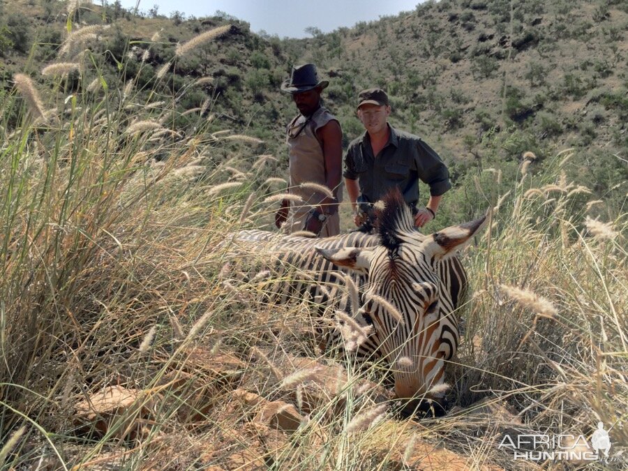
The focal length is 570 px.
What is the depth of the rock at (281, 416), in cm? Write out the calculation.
Endpoints: (260, 409), (301, 422)
Actual size ~ 17.7 cm
Apparent size = sqrt((301 - 260)**2 + (422 - 409)**2) = 43 px
Distance = focal length * actual size / apparent size = 570 * 17.7 / 43 = 234.6 cm
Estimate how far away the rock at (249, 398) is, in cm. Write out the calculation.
Endpoints: (232, 392), (266, 403)
Actual size ~ 15.0 cm
Apparent size = sqrt((266 - 232)**2 + (403 - 392)**2) = 36 px
Distance = focal length * actual size / apparent size = 570 * 15.0 / 36 = 237.5 cm
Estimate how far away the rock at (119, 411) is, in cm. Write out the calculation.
Endpoints: (75, 405), (151, 411)
Actual size ~ 28.2 cm
Apparent size = sqrt((151 - 75)**2 + (411 - 405)**2) = 76 px
Distance = focal length * actual size / apparent size = 570 * 28.2 / 76 = 211.5 cm
